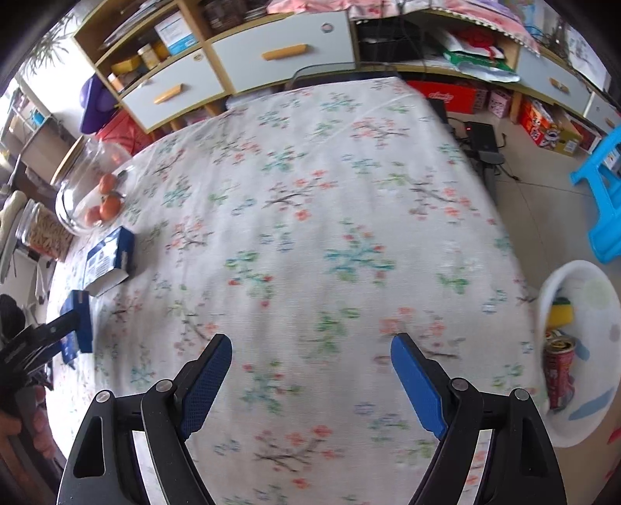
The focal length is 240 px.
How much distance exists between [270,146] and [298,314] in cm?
17.7

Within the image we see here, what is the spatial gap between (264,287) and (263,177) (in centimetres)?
10.8

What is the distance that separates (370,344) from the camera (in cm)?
14.1

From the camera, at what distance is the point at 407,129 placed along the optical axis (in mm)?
195

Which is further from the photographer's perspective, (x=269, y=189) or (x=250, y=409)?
(x=269, y=189)

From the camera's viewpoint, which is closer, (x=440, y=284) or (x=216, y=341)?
(x=216, y=341)

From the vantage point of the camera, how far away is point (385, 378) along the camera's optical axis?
0.13m

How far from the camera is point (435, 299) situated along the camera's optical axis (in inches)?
5.54

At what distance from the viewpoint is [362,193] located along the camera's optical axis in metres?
0.18

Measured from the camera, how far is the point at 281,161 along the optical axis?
212 mm

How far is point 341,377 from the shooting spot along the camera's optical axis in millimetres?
138

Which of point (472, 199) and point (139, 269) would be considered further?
point (139, 269)

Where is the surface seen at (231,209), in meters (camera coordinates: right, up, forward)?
(-0.073, 0.058, 0.204)

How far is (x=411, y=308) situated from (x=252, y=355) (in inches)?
4.36

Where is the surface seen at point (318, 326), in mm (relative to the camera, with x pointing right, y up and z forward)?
(4, -34, 152)

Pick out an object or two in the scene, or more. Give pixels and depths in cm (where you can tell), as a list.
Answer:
- floral tablecloth [311, 218]: 18.2 cm
- crushed red can [559, 373]
- white bin [578, 350]

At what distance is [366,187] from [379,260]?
0.211ft

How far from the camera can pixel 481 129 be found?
1.324 feet
